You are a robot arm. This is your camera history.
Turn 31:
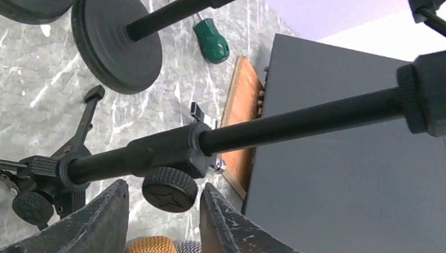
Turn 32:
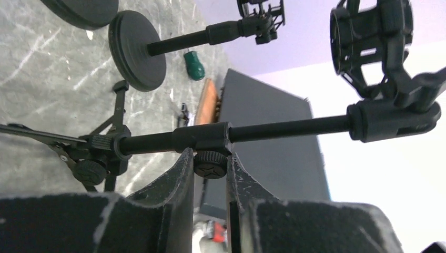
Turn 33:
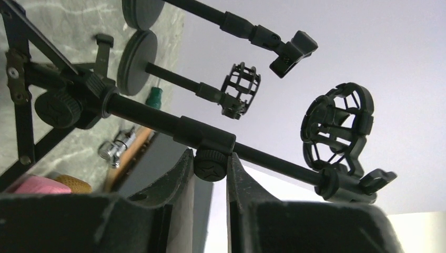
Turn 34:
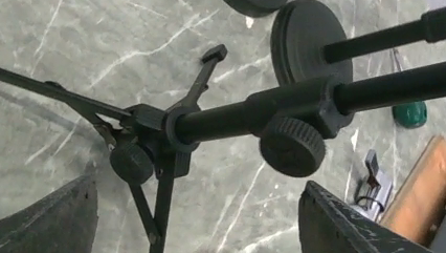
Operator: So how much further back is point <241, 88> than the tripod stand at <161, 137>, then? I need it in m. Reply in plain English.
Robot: 0.143 meters, approximately.
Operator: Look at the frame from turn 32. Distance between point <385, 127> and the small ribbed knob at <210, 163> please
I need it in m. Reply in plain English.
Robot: Around 0.113 meters.
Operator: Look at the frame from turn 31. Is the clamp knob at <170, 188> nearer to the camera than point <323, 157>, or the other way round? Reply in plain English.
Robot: That's the clamp knob at <170, 188>.
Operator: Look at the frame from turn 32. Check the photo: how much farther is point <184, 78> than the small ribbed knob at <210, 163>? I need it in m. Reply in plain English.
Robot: By about 0.349 meters.
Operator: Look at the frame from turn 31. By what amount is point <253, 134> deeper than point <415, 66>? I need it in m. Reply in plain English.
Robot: The gap is 0.027 meters.
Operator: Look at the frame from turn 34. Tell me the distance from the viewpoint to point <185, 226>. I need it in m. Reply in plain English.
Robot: The depth is 0.300 meters.
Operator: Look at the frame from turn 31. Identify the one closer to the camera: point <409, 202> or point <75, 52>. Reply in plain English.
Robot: Going with point <75, 52>.
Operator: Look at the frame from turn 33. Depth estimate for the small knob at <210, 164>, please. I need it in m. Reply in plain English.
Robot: Roughly 0.127 meters from the viewpoint.
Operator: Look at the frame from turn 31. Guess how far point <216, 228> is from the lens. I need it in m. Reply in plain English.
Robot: It's 0.094 meters away.
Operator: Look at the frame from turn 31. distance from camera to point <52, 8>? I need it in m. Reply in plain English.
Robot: Roughly 0.266 meters from the viewpoint.
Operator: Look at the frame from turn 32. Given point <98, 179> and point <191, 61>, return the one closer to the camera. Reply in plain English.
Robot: Pretty sure it's point <98, 179>.
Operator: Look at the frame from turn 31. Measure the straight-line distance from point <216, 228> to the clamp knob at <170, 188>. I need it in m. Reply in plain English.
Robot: I'd say 0.040 meters.
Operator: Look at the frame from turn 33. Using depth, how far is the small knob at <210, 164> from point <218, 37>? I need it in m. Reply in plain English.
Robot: Roughly 0.529 meters.
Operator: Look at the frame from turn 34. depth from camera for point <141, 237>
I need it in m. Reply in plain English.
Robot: Somewhere near 0.275 meters.
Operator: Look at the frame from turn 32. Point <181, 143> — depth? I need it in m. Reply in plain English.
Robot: 0.152 meters, roughly.
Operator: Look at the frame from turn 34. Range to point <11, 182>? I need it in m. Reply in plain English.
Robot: Its depth is about 0.227 meters.
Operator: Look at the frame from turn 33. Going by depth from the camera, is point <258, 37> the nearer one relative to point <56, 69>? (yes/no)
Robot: No
